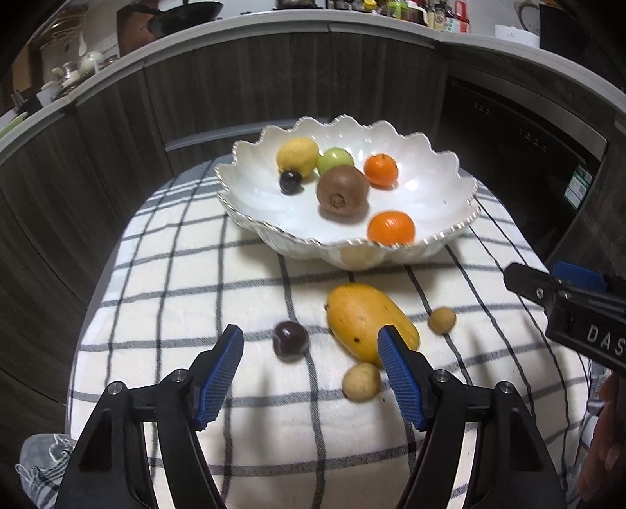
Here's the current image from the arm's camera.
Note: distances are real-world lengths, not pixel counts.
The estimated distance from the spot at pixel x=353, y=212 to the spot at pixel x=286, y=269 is 0.091 m.
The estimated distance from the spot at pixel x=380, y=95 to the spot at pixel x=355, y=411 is 0.847 m.
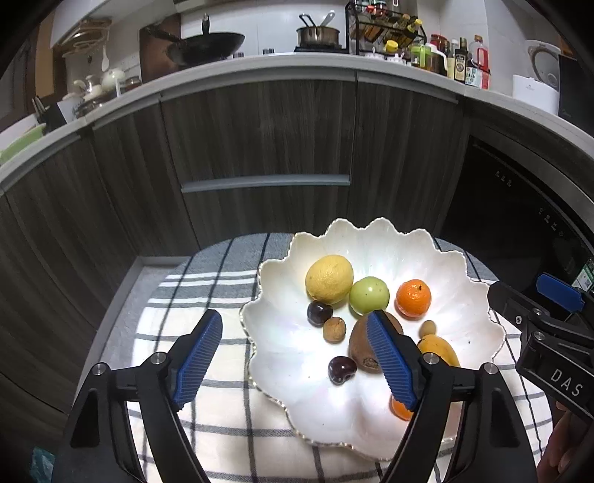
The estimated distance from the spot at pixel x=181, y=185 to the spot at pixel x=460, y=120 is 0.999 m.
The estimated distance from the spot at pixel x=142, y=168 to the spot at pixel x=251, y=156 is 0.416 m.
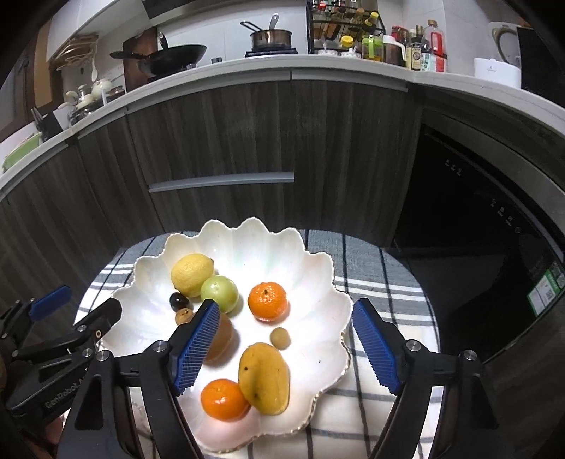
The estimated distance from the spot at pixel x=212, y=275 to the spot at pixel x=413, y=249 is 0.653 m.
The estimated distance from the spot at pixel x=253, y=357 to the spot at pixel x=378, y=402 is 0.145 m.
